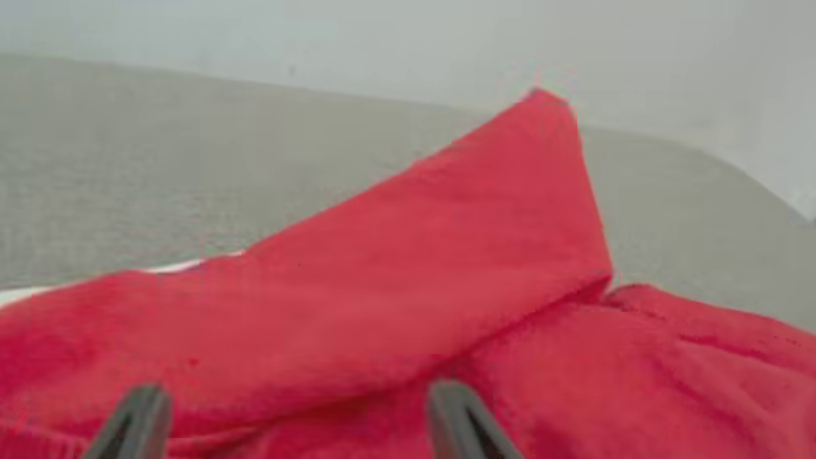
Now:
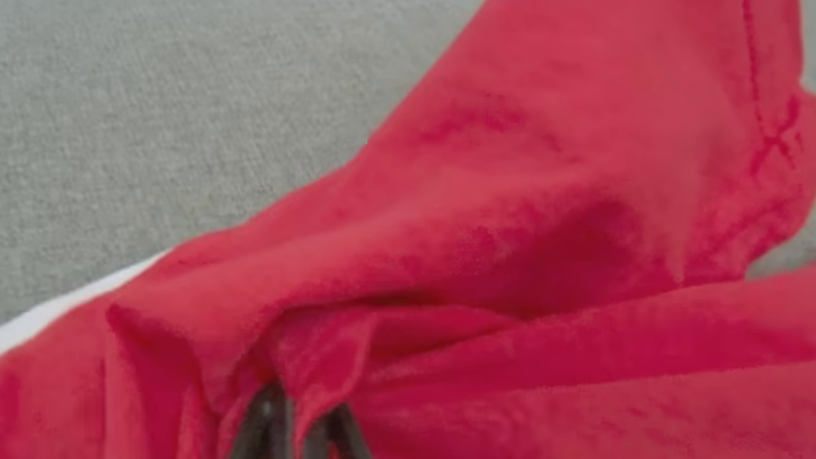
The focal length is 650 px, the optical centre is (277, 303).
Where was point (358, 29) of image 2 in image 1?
[307, 153]
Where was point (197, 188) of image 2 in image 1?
[203, 227]
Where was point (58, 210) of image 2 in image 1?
[116, 225]
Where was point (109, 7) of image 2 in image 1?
[140, 110]
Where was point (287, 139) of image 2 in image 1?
[260, 209]
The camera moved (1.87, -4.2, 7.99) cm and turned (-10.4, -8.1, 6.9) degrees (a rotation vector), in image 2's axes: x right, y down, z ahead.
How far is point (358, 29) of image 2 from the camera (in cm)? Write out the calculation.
Same point in image 1: (307, 153)
Lens distortion: small
Without the rotation = (307, 153) rotated by (10.4, 8.1, -6.9) degrees = (378, 10)
Disparity in x = 378 - 358 = 20 px
Pixels from centre = 378 - 277 = 101 px
Depth = (focal length × move right - pixels from centre × move ahead) / disparity = (650 × 1.87 - 101 × 7.99) / 20 = (1215.5 - 806.99) / 20 = 408.51 / 20 = 20.4 cm
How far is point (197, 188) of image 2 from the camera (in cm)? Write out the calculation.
Same point in image 1: (203, 227)
Lens distortion: small
Without the rotation = (203, 227) rotated by (10.4, 8.1, -6.9) degrees = (278, 109)
Disparity in x = 278 - 197 = 81 px
Pixels from centre = 278 - 277 = 1 px
Depth = (focal length × move right - pixels from centre × move ahead) / disparity = (650 × 1.87 - 1 × 7.99) / 81 = (1215.5 - 7.99) / 81 = 1207.51 / 81 = 14.9 cm
